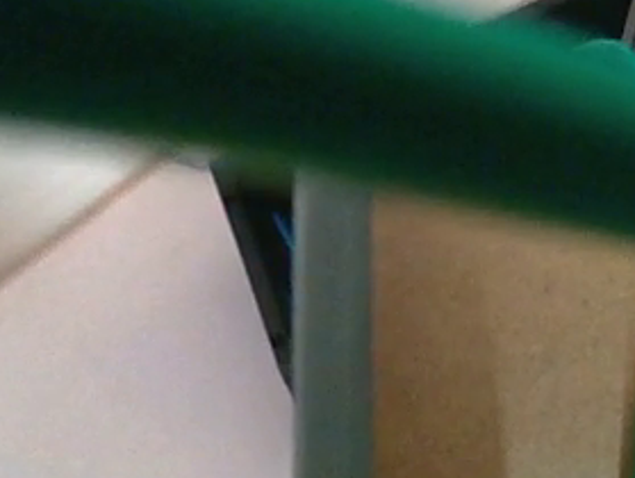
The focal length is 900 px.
* **d(the surface at (228, 417), the surface at (431, 413)):** 39.6 centimeters
* **the surface at (431, 413) z distance from camera:** 9.4 centimeters
* **the surface at (89, 435) z-depth:** 49.9 centimeters
* **depth to the surface at (228, 417):** 47.8 centimeters
* **estimated depth of the surface at (283, 447):** 45.8 centimeters
